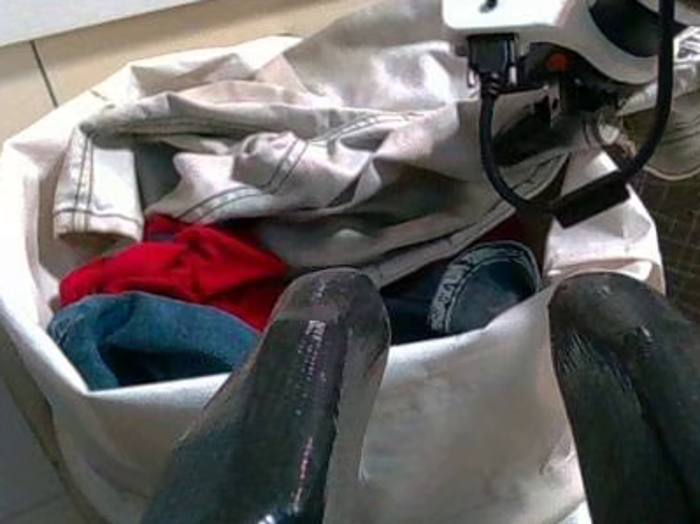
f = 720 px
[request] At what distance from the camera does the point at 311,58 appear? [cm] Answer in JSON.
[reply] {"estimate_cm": 49.2}
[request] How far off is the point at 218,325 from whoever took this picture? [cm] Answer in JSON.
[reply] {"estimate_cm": 27.8}
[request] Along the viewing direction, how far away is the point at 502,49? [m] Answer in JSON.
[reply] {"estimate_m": 0.315}
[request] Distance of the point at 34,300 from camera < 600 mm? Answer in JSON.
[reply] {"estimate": true}
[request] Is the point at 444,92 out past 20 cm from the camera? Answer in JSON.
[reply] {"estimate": true}
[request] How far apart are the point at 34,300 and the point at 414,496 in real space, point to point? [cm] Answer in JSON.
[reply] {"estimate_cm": 18.7}
